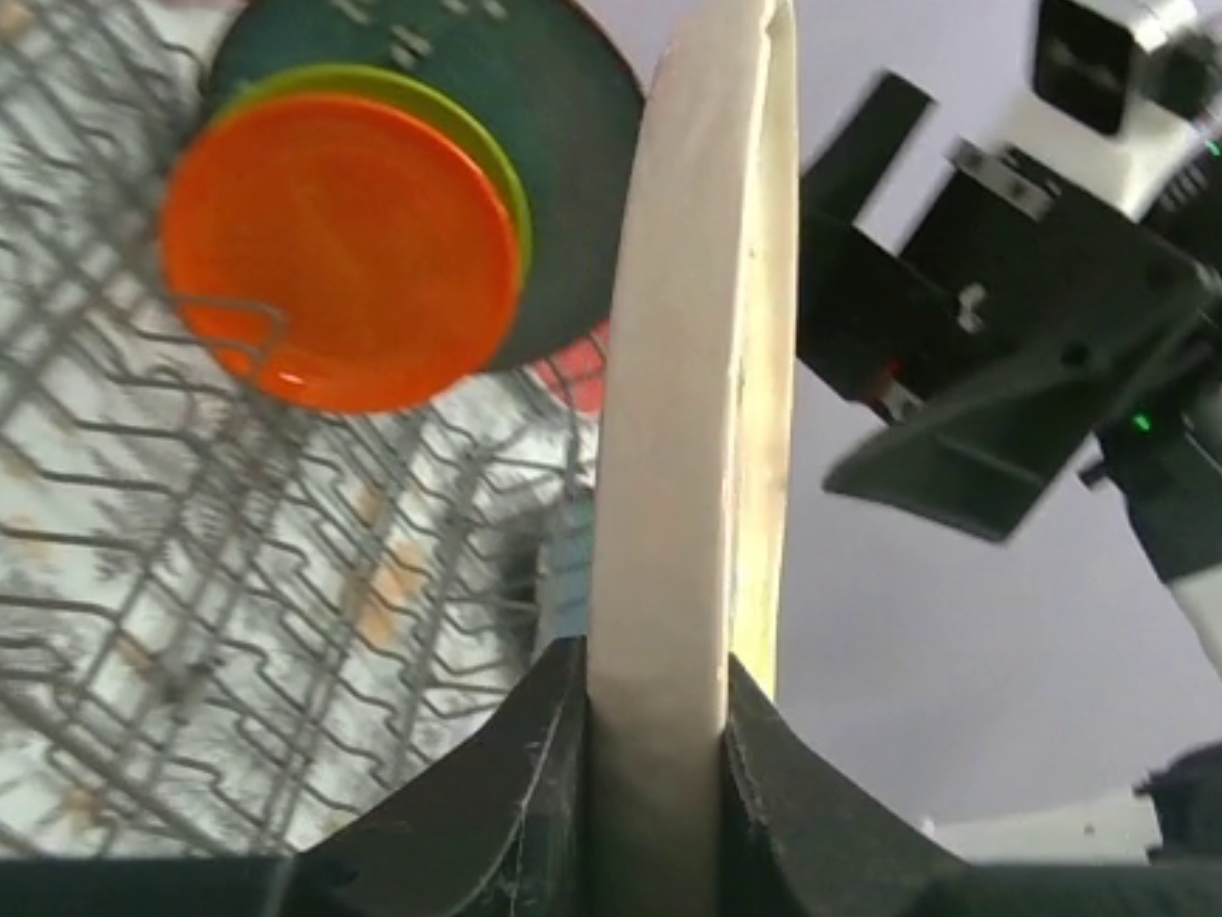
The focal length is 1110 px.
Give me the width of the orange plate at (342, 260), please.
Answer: Approximately 15.1 centimetres
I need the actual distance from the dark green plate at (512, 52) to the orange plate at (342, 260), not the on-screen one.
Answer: Approximately 11.7 centimetres
